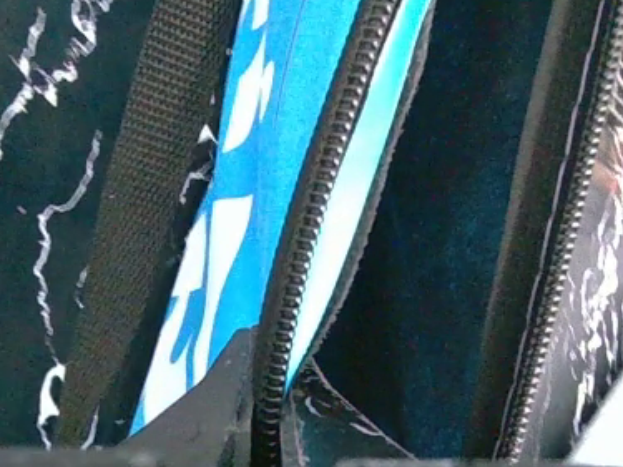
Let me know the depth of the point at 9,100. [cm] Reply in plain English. About 23.2 centimeters.
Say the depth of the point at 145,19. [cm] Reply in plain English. Roughly 27.1 centimeters from the viewpoint.
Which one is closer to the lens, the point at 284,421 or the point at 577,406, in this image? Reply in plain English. The point at 284,421 sits closer.
